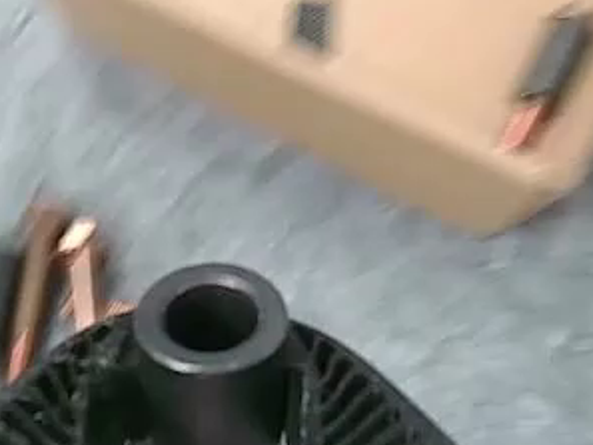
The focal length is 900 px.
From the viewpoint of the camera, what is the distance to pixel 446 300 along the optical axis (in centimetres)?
31.8

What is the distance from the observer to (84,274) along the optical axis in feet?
0.996

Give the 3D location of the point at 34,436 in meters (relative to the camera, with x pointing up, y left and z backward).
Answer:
(-0.024, 0.030, -0.103)

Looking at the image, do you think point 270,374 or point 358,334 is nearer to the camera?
point 270,374

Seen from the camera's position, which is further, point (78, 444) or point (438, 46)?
point (438, 46)

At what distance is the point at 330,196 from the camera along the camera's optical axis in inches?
12.82

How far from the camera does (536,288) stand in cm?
32.1

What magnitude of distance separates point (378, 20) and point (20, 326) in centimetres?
17.1

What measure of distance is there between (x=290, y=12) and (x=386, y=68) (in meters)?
0.042

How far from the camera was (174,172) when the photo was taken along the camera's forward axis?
326 mm

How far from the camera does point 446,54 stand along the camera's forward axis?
340mm

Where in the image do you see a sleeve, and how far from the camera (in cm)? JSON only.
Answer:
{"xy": [216, 440], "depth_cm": 12.2}

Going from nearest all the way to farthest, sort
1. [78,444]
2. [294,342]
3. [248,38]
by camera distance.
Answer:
[78,444]
[294,342]
[248,38]

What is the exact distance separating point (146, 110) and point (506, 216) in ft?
0.439

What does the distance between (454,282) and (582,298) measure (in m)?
0.045

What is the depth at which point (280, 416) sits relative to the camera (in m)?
0.127

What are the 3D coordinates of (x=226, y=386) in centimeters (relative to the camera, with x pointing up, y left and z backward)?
(-2.1, 0.9, -11.5)

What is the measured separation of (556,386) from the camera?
1.026ft
